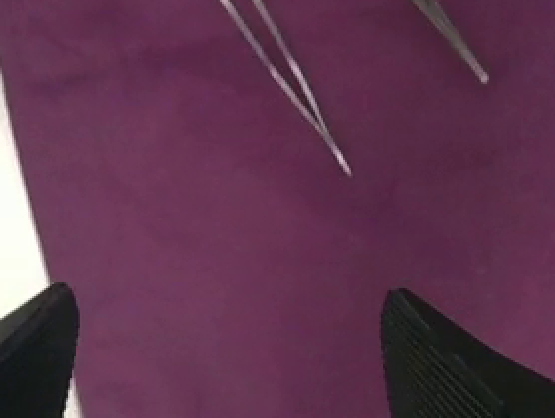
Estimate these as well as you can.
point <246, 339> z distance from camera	32 cm
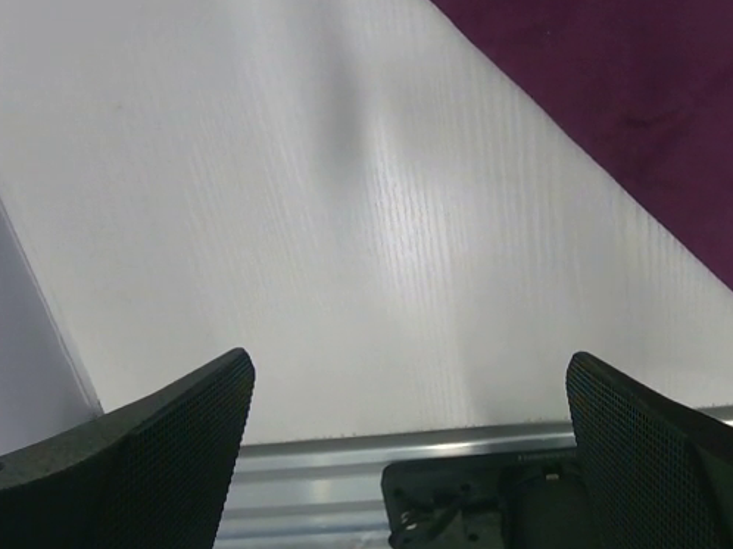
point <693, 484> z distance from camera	8 cm
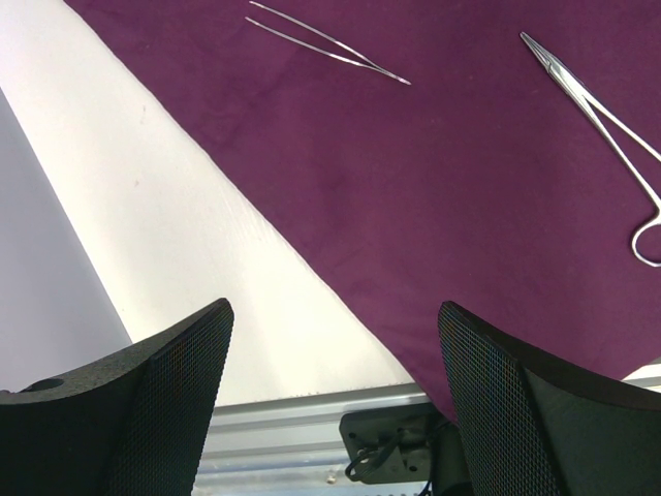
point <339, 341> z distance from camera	31 cm
